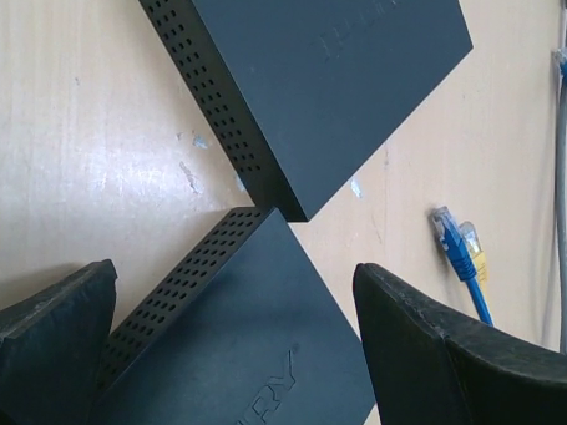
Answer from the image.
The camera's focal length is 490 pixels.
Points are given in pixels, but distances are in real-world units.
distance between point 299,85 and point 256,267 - 67 mm
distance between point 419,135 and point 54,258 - 202 mm
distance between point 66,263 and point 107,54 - 68 mm
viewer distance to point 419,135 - 273 mm
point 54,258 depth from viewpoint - 141 mm
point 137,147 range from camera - 160 mm
